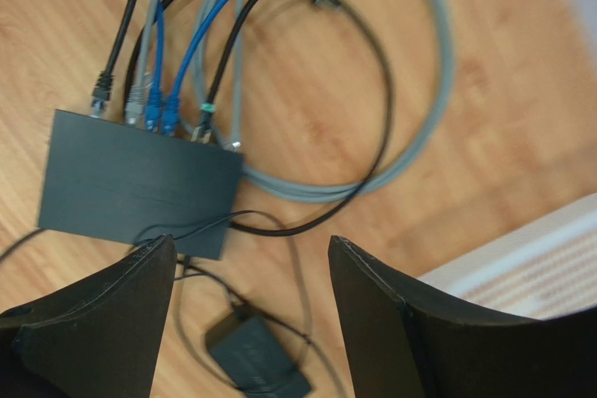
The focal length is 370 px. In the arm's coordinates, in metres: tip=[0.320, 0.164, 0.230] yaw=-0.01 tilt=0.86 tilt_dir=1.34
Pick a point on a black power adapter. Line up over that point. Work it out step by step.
Black power adapter: pixel (259, 361)
Spot straight below the gripper: (207, 212)
Error right in the image ≈ 0.045 m
Error up in the image ≈ -0.142 m
Image right, in the arm's axes = (cos(yaw), sin(yaw)) = (cos(-0.01), sin(-0.01)) = (1.000, -0.010)
Image up, in the arm's axes = (-sin(yaw), cos(yaw)) = (0.010, 1.000)
Move = error right × image right + error up × image up = 0.045 × (1.000, -0.010) + (-0.142) × (0.010, 1.000) = (0.044, -0.142) m
Target = tip + move = (0.320, 0.164) + (0.044, -0.142) = (0.364, 0.022) m
Length of the move = √(0.044² + (-0.142)²) = 0.149 m
Lined up before moving (within 0.02 m)? 0.149 ≥ 0.02, so no
